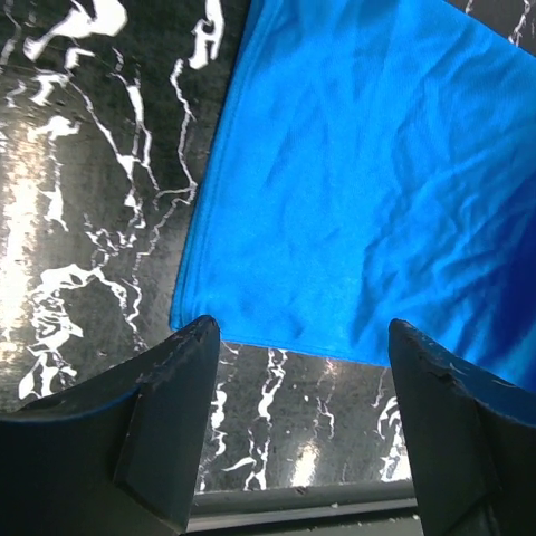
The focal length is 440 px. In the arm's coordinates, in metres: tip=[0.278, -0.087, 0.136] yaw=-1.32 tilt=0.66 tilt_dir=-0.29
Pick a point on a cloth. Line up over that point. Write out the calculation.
Cloth: at (411, 172)
Where the gripper would land: (230, 244)
Gap right in the image ≈ 0.123 m
Gap up in the image ≈ 0.040 m
Image right, in the arm's axes = (cos(yaw), sin(yaw)) = (cos(-1.32), sin(-1.32)) = (0.248, -0.969)
Image up, in the arm's axes = (-sin(yaw), cos(yaw)) = (0.969, 0.248)
Move = gap right * image right + gap up * image up = 0.123 * (0.248, -0.969) + 0.040 * (0.969, 0.248) = (0.069, -0.109) m
Target = tip + move = (0.278, -0.087) + (0.069, -0.109) = (0.347, -0.196) m
Distance to move = sqrt(0.069^2 + (-0.109)^2) = 0.129 m
Already lined up (within 0.02 m)? 0.129 >= 0.02, so no
